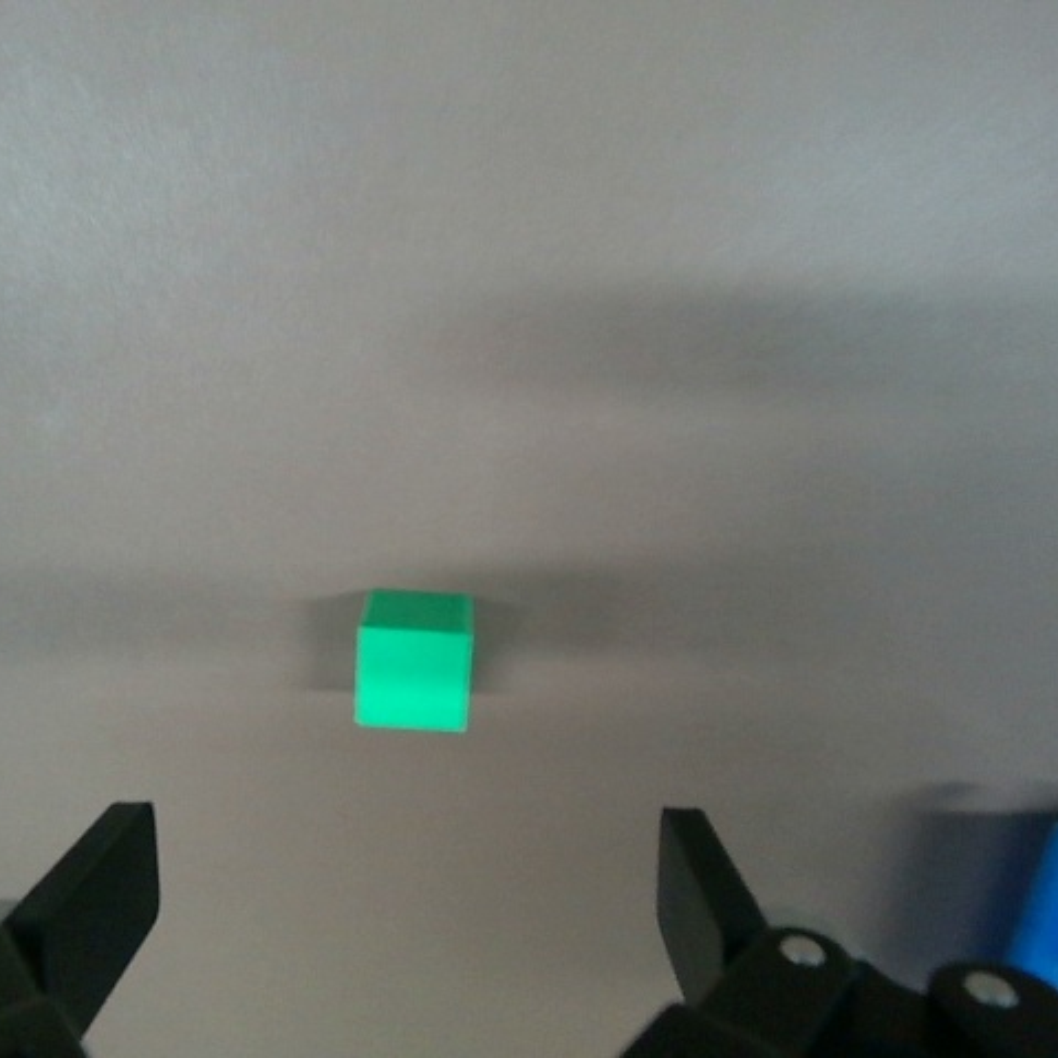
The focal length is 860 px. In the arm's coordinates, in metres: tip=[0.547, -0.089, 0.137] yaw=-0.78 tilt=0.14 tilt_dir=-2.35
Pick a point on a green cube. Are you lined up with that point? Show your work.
Green cube: at (417, 633)
Going straight down, the gripper lands at: (430, 674)
Gap right in the image ≈ -0.003 m
Gap up in the image ≈ 0.012 m
Image right, in the arm's axes = (cos(yaw), sin(yaw)) = (cos(-0.78), sin(-0.78)) = (0.711, -0.703)
Image up, in the arm's axes = (-sin(yaw), cos(yaw)) = (0.703, 0.711)
Move = gap right * image right + gap up * image up = -0.003 * (0.711, -0.703) + 0.012 * (0.703, 0.711) = (0.006, 0.011) m
Goal = tip + move = (0.547, -0.089) + (0.006, 0.011) = (0.553, -0.078) m
Length of the move = sqrt(0.006^2 + 0.011^2) = 0.013 m
Lined up (within 0.02 m)? 0.013 < 0.02, so yes
